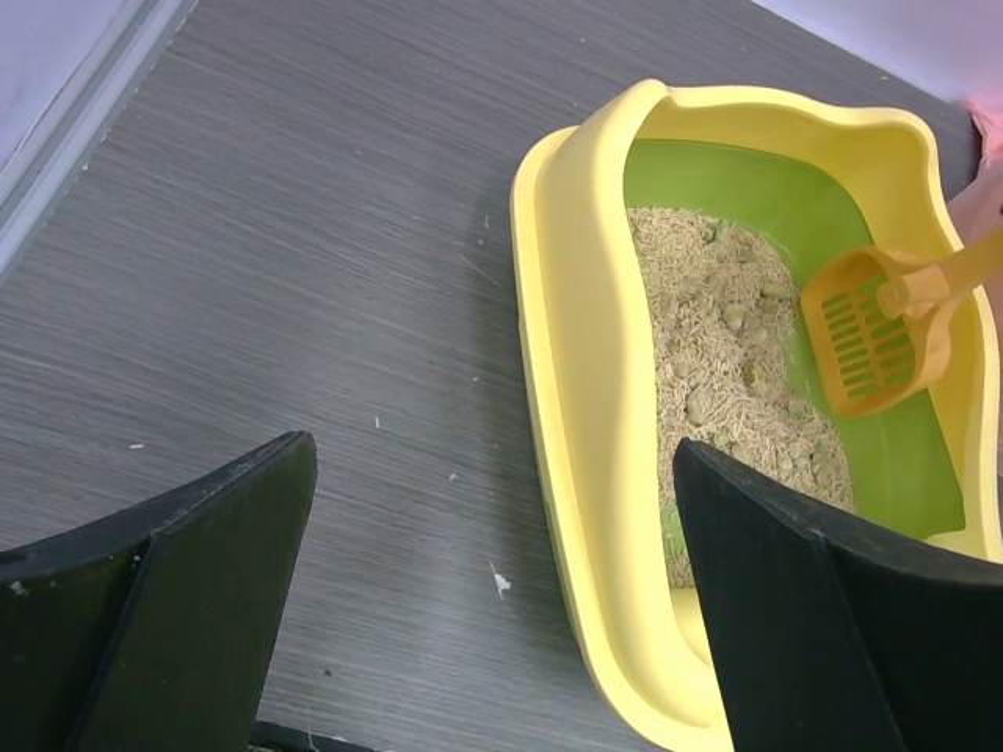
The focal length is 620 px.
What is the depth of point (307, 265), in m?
0.39
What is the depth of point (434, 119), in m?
0.45
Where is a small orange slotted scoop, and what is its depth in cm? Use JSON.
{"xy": [858, 293], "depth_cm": 40.5}
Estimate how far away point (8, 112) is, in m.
0.37
